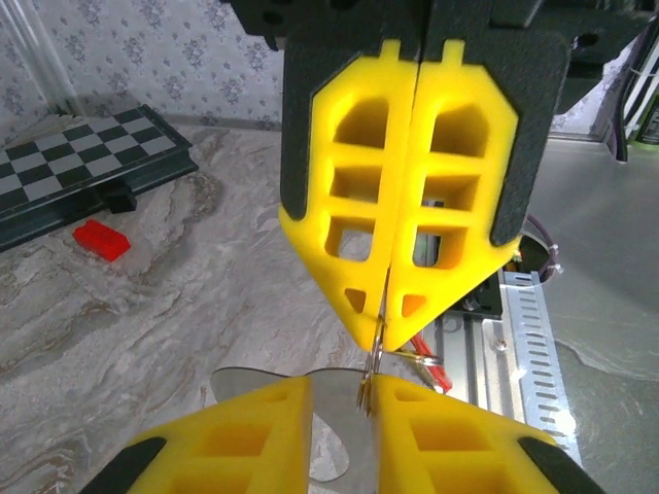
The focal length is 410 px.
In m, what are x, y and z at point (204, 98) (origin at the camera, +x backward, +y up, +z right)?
(-0.769, 0.286, -0.249)

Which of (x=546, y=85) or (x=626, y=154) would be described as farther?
(x=626, y=154)

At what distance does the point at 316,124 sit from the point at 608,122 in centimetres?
74.0

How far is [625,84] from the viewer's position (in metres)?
0.599

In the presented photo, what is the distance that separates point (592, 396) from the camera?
1.190ft

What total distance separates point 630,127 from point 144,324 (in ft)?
2.451

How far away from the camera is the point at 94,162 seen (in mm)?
567

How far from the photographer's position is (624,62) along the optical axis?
0.597 meters

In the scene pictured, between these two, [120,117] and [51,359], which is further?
[120,117]

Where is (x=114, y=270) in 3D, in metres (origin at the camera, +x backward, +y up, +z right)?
(-0.477, -0.027, -0.261)

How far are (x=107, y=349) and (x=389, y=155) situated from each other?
0.418 meters

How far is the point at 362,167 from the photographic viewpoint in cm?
8.3

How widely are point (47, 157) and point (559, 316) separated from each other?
2.294 ft

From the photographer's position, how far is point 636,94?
596mm

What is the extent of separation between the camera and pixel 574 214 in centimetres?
53.8

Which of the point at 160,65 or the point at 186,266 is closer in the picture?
the point at 186,266

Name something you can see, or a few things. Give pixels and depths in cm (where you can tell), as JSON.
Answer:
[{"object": "folded chessboard", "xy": [81, 164], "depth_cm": 56.3}, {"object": "thin metal keyring", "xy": [375, 345]}, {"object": "small red block", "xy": [101, 239], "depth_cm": 48.8}, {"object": "flat silver key", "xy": [334, 432]}, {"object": "red tag", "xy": [438, 376], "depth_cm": 37.5}]

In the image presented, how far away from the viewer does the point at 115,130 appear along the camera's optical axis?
2.068 feet
